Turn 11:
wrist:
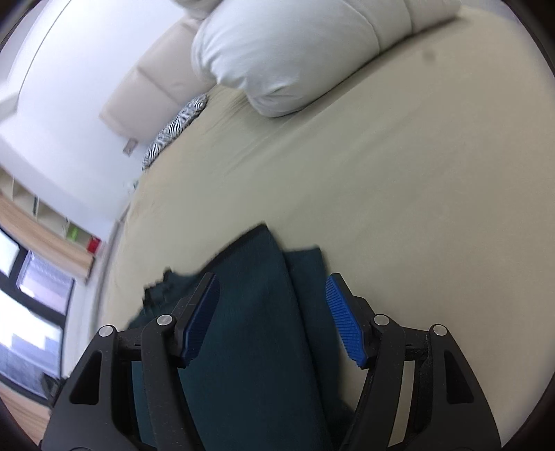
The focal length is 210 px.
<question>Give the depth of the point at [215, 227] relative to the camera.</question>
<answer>About 30.9 cm</answer>
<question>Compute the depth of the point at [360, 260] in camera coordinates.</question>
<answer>About 15.6 cm</answer>
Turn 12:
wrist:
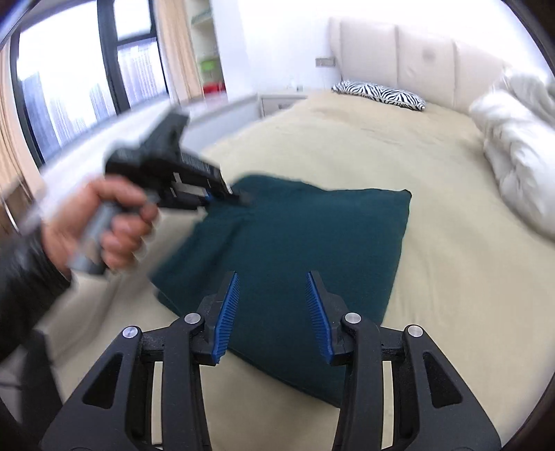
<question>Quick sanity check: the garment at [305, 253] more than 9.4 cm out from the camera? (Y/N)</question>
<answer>Y</answer>
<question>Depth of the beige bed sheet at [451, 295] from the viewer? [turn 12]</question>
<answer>About 18.0 cm</answer>
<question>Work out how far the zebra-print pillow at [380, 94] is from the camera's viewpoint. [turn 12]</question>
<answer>About 94.6 cm</answer>
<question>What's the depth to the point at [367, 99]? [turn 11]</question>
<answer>About 22.8 cm</answer>
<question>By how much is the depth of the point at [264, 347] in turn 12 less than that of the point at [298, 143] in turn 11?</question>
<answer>10.6 cm</answer>
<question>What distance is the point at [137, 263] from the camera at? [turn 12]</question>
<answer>About 27.0 cm</answer>
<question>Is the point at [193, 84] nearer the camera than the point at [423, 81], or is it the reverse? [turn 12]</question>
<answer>The point at [423, 81]</answer>
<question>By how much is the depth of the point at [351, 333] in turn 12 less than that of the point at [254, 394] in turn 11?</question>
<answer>7.5 cm</answer>
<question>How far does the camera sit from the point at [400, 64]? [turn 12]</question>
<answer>About 94.3 cm</answer>
